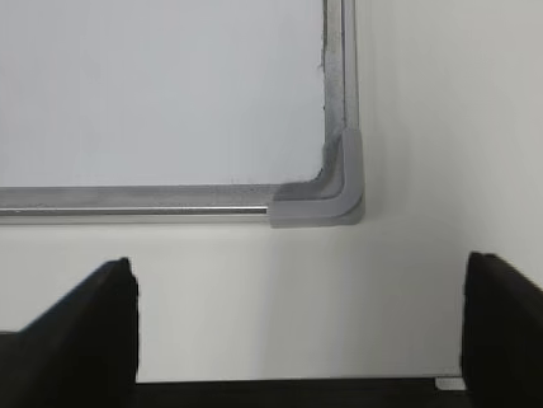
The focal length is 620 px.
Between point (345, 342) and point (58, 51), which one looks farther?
point (58, 51)

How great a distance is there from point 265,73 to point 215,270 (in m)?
0.106

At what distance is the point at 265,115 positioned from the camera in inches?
12.60

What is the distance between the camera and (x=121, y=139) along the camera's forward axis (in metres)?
0.331

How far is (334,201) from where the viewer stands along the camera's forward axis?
29.5 centimetres

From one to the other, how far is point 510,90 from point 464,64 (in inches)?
1.08

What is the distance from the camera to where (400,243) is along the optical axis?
0.301 meters

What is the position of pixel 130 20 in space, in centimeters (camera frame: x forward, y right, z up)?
(35.2, -8.0, 10.3)

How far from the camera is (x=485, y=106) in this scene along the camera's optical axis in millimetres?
316

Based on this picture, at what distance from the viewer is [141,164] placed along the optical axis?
32.5cm

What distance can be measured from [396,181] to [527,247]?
6.9 cm

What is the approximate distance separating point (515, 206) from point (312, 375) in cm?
12.6

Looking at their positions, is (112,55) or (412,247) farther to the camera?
(112,55)

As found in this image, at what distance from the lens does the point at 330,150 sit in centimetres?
30.1

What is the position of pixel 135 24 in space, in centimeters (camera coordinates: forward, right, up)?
(35.0, -7.7, 10.1)

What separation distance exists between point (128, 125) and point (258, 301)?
11.6cm

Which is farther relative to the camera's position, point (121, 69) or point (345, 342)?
point (121, 69)

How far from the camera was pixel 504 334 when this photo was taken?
0.097 meters

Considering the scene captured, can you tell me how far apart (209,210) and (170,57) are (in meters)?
0.092

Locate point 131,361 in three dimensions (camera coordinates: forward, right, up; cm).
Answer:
(11.9, -2.6, -2.9)

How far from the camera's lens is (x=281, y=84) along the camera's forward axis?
1.062 ft
